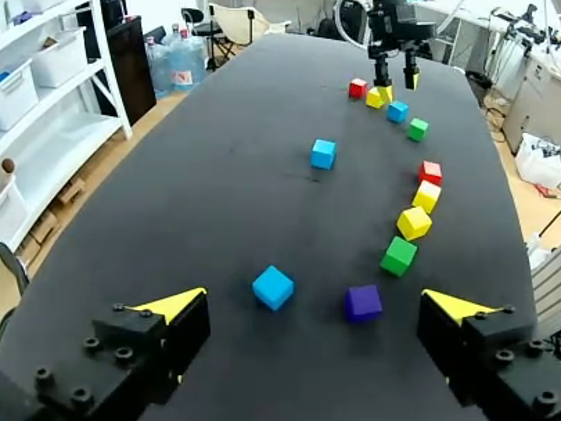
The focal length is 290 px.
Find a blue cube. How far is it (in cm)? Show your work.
Position in the image: (272, 287)
Edges: (259, 274), (286, 301)
Span in pixels = sqrt((286 - 259)^2 + (301 - 274)^2) = 38 px
Actual span ≈ 3.8 cm
Distance from the camera = focal length * actual span / span in pixels = 290 * 3.8 / 38 = 29.0 cm
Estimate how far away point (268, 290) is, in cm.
27.7
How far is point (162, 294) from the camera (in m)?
0.28
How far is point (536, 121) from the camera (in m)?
1.62
